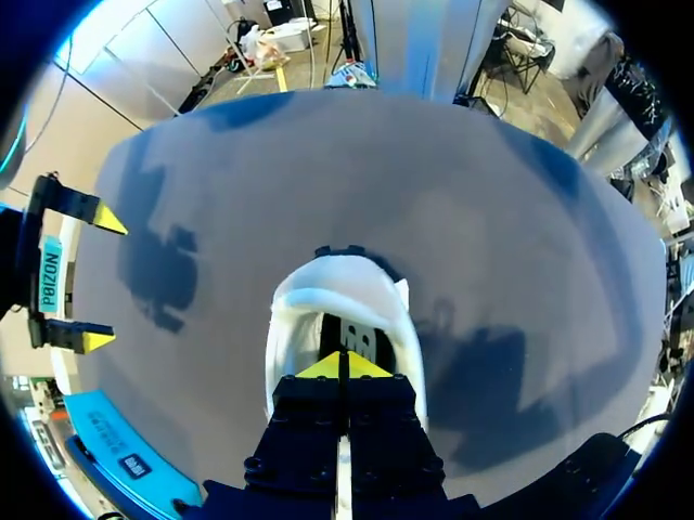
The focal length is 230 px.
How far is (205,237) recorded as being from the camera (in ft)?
0.75

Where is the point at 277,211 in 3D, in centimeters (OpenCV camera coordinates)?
(-6.9, -5.4, 21.9)

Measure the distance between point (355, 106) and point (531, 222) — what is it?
0.792 feet

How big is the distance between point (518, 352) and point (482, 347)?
0.05 m

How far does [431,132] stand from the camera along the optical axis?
0.691ft

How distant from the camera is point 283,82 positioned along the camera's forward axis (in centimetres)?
123.7

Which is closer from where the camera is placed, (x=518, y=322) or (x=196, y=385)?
(x=518, y=322)

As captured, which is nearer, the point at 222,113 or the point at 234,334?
the point at 234,334

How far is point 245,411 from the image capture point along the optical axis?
0.20 m

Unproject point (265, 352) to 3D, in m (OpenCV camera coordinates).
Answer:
(-0.078, 0.085, 0.201)

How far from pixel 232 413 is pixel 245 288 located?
0.484 ft

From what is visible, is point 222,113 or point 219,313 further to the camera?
point 222,113

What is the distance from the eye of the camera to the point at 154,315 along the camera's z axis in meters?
0.23

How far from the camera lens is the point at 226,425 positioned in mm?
195

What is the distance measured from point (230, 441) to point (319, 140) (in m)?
0.37

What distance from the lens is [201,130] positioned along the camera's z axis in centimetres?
26.2

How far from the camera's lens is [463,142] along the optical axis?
0.670ft
